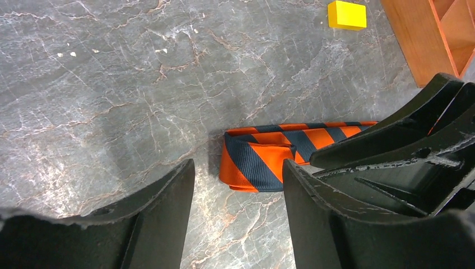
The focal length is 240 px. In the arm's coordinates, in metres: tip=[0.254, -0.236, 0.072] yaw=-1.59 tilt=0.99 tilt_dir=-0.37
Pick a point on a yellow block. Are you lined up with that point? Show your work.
Yellow block: pixel (347, 13)
Where the gripper would land if lowered vertically: (204, 158)
Offset right in the picture ≈ 0.159 m
Offset up in the picture ≈ 0.154 m
Picture right, in the arm's axes = (cos(yaw), sin(yaw)) = (cos(-1.59), sin(-1.59)) = (-0.019, -1.000)
Picture up, in the arm's axes = (-sin(yaw), cos(yaw)) = (1.000, -0.019)
Move = offset right × picture right + offset up × picture up = 0.159 × (-0.019, -1.000) + 0.154 × (1.000, -0.019) = (0.151, -0.162) m
Target = tip + move = (0.254, -0.236) + (0.151, -0.162) = (0.405, -0.398) m
Length of the move = √(0.151² + (-0.162)²) = 0.221 m
Lined up (within 0.02 m)? 0.221 ≥ 0.02, so no
